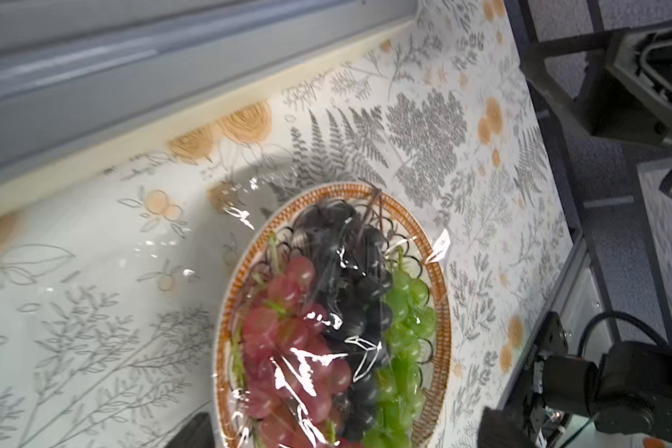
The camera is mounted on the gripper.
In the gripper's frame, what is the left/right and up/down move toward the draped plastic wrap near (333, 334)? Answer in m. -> left by 0.006 metres; down by 0.061 metres
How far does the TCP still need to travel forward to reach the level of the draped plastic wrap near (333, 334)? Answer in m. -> approx. 0.098 metres
